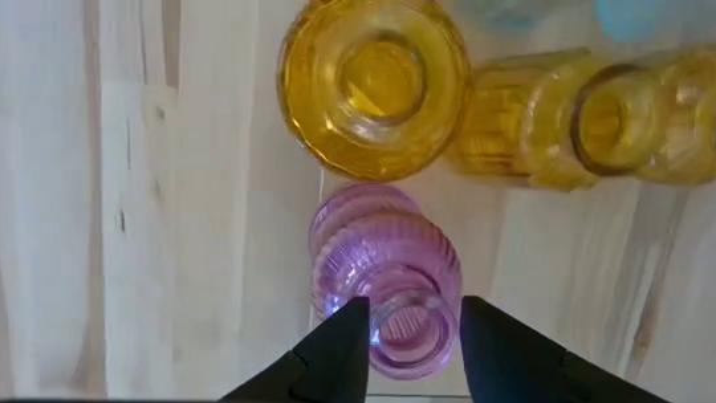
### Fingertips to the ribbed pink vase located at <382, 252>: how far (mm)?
39 mm

